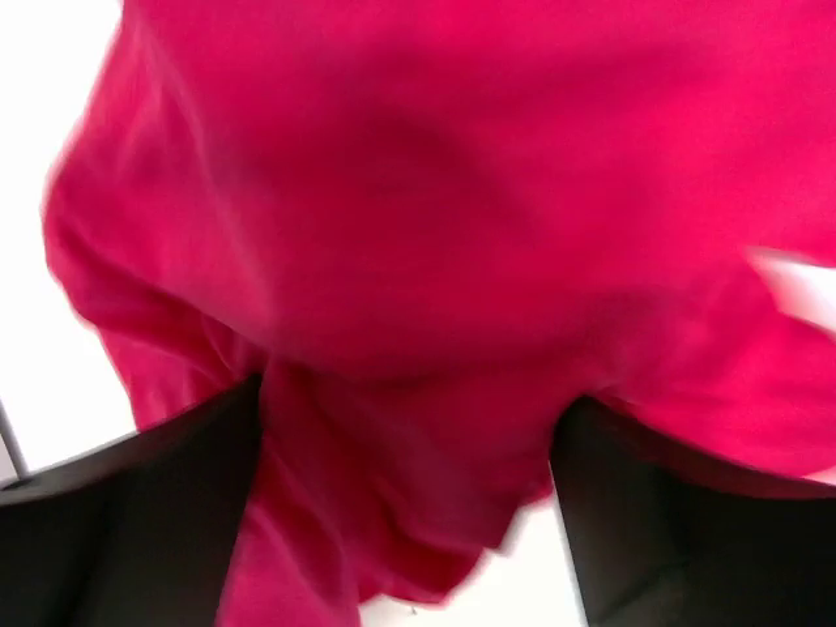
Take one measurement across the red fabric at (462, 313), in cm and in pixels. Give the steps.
Physical span ≈ 19.5 cm
Edge pixels: (80, 313), (780, 313)
Span in the image = 780 - 80 = 700 px
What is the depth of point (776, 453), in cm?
15.4
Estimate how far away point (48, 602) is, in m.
0.062
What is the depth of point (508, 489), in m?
0.129
